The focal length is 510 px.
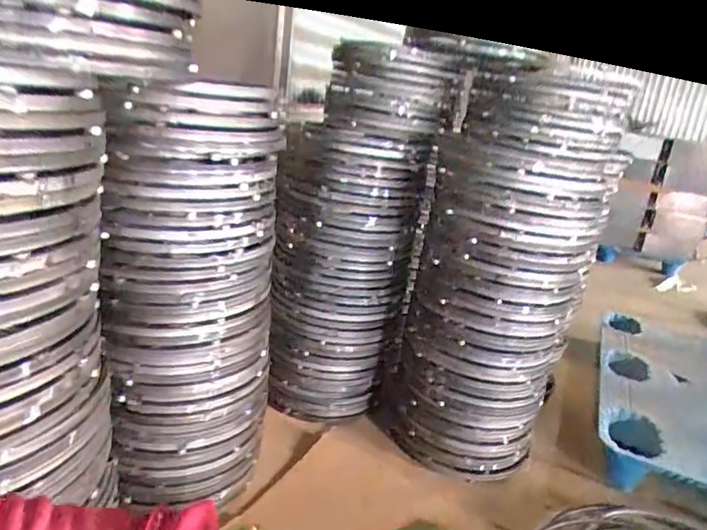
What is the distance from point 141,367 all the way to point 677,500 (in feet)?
4.375

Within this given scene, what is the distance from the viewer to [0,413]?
0.596 metres

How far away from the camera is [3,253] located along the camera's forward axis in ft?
1.808

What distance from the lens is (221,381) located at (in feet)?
3.451

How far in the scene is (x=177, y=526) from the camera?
10.56 inches

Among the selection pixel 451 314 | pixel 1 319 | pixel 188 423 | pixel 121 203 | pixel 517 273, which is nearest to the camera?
pixel 1 319

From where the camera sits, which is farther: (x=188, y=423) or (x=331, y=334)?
(x=331, y=334)

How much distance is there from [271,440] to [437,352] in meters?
0.560

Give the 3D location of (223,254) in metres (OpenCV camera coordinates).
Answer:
(-0.246, -0.019, 0.970)

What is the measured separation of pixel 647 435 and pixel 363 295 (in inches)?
34.72

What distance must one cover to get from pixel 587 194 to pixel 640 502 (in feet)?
2.737

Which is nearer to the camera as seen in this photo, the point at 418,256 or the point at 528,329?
the point at 528,329

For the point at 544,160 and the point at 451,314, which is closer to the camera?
the point at 544,160

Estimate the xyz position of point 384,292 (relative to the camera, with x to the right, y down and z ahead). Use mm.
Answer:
(87, 79, 1461)

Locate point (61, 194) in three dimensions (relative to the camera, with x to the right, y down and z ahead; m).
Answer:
(-0.333, -0.080, 0.586)

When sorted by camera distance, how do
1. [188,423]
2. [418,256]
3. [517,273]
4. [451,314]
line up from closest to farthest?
[188,423]
[517,273]
[451,314]
[418,256]

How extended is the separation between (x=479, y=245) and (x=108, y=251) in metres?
0.778

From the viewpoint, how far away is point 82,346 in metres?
0.697

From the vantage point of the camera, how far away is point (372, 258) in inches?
56.42

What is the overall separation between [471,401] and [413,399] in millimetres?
175

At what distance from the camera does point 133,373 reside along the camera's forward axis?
99.1 centimetres

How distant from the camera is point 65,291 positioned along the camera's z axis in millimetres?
644

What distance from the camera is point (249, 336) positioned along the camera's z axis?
1080 mm
